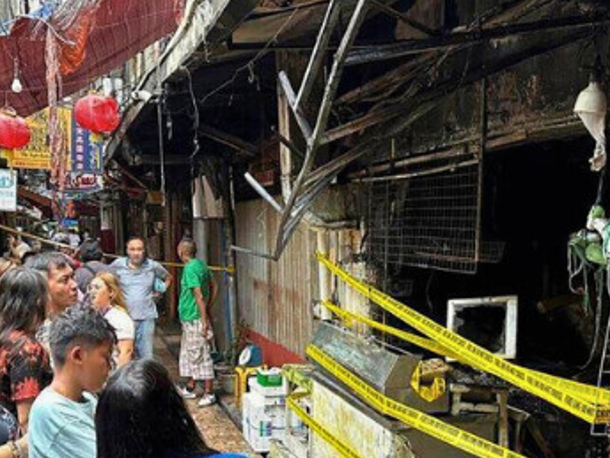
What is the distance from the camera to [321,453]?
6.50 m

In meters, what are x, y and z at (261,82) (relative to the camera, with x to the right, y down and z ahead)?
(-0.45, -1.54, 7.75)

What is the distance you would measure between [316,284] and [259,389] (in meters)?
1.33

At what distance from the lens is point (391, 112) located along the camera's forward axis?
16.5 feet

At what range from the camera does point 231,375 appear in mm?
11375

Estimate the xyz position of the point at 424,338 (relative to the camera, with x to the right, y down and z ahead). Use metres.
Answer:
(0.96, 0.87, 5.75)

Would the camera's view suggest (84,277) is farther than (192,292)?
No

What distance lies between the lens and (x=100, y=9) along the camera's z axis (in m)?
6.97

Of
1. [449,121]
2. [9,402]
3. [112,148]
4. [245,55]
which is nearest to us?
[9,402]

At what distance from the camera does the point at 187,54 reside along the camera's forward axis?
5.73m

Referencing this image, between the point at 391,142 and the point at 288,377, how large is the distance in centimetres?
262

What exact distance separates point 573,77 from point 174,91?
4.50m

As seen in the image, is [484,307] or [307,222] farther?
[307,222]

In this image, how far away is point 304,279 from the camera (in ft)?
28.7

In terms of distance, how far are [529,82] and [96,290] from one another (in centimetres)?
373

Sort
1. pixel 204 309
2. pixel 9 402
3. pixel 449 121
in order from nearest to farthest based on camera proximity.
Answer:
1. pixel 9 402
2. pixel 449 121
3. pixel 204 309

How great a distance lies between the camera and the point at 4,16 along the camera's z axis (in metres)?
17.5

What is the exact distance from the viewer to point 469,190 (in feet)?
18.5

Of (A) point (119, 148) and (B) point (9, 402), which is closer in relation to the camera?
(B) point (9, 402)

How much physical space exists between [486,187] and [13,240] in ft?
47.0

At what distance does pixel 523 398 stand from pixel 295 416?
9.28ft

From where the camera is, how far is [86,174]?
17011mm

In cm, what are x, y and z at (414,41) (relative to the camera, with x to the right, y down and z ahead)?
(62, -106, 418)
